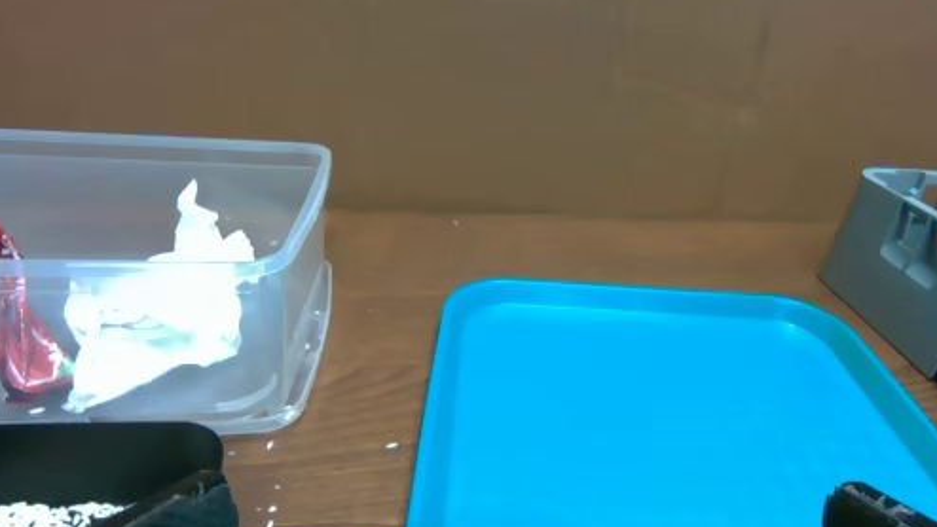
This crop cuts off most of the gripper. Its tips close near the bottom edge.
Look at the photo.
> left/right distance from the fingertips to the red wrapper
244 mm to the left
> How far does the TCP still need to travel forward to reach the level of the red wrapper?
173 mm
